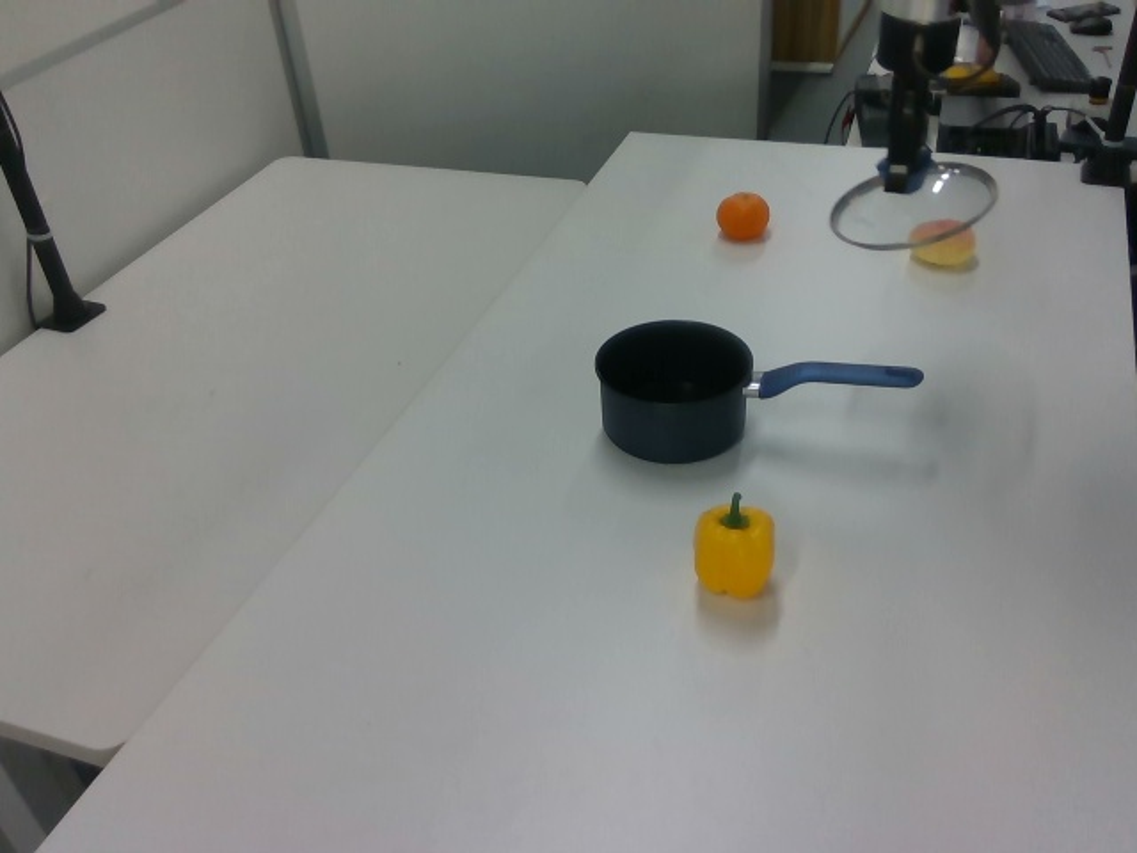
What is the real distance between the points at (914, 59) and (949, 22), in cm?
4.6
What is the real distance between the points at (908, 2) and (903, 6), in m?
0.006
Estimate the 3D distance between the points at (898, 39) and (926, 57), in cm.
3.2
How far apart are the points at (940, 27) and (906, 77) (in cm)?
5.2
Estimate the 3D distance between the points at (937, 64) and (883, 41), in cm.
5.5
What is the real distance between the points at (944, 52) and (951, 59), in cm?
1.7
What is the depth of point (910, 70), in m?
1.03
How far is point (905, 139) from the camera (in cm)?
104.6
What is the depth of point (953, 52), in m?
1.03
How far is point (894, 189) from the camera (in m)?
1.11
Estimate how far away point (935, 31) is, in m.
1.00
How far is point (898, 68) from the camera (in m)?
1.03
